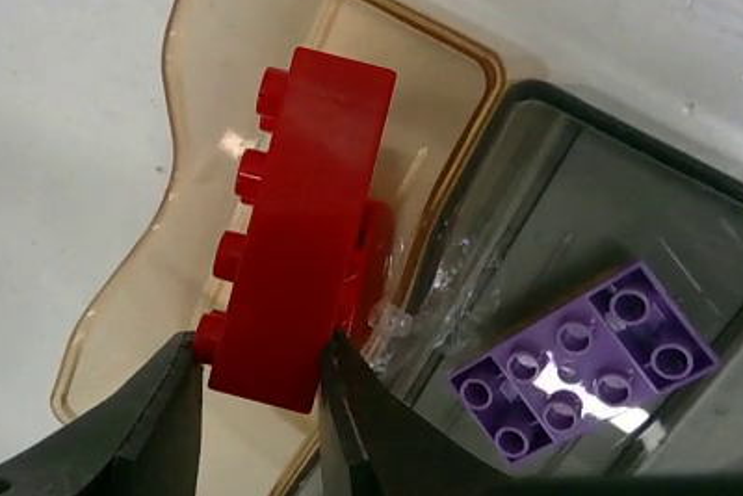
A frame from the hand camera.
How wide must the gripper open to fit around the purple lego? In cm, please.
About 3.0 cm across.
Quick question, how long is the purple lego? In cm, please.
It's about 6.0 cm long.
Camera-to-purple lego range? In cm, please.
I'd estimate 18.0 cm.
